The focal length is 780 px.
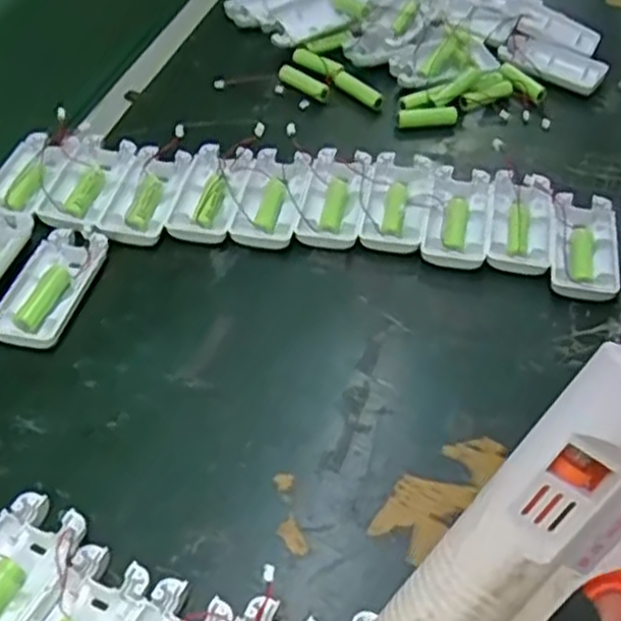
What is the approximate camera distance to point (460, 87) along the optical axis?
66.7cm

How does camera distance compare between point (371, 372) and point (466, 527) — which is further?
point (371, 372)

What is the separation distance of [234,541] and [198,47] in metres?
0.502

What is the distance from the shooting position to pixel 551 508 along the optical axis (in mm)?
284

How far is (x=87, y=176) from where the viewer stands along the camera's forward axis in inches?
23.28

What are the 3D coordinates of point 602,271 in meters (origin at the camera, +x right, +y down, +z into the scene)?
(0.199, -0.027, 0.524)

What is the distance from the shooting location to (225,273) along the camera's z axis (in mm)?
550

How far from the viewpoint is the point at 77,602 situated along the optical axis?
38.7 centimetres

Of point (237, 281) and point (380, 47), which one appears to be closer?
point (237, 281)

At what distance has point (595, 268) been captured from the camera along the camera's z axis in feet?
1.730

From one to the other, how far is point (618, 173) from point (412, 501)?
344mm

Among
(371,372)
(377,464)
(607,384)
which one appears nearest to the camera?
(607,384)

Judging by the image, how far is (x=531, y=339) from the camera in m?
0.503

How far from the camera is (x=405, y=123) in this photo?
0.655 metres

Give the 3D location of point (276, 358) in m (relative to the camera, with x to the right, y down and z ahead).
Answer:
(-0.021, 0.031, 0.497)

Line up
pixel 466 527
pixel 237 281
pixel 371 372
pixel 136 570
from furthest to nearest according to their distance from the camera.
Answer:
pixel 237 281 → pixel 371 372 → pixel 136 570 → pixel 466 527

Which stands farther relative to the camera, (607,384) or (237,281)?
(237,281)

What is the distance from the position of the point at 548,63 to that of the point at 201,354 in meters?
0.454

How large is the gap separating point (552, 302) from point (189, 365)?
0.800 feet

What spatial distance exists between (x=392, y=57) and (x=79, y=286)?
14.19 inches

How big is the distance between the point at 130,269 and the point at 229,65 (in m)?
0.260

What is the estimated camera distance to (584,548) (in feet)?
0.941

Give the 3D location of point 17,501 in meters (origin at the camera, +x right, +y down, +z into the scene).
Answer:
(-0.150, 0.098, 0.410)
